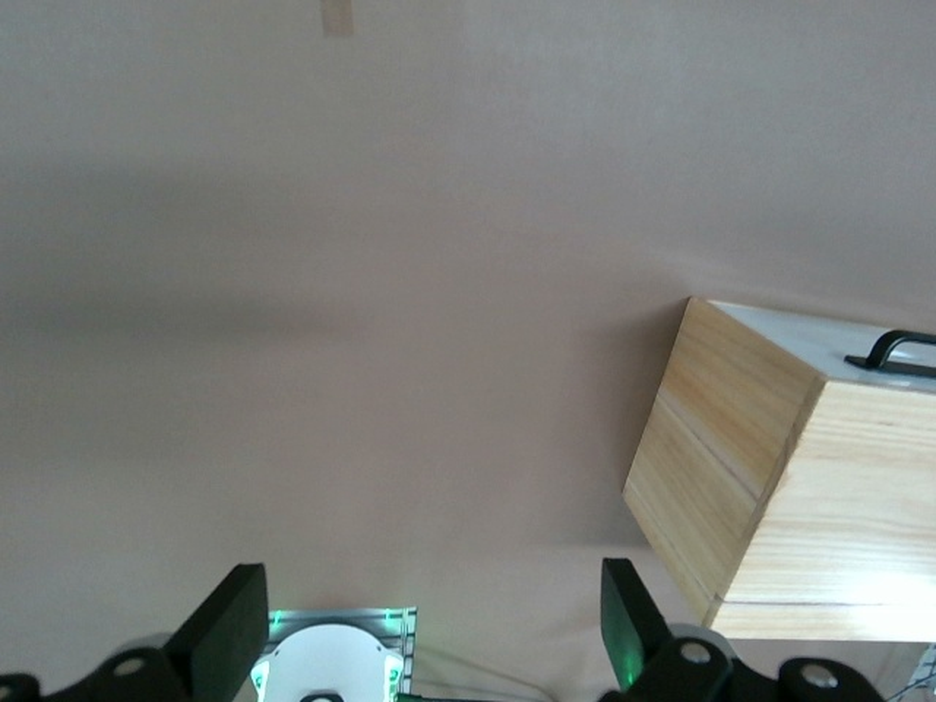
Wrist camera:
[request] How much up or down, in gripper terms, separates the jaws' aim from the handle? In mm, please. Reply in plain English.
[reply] On the wrist cam picture, the handle is away from where the fingers aim, vertically, by 33 millimeters up.
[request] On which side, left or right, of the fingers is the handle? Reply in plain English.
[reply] To grasp the handle, the jaws have to slide right.
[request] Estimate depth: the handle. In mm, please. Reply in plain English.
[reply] In camera coordinates, the handle has a depth of 454 millimeters.
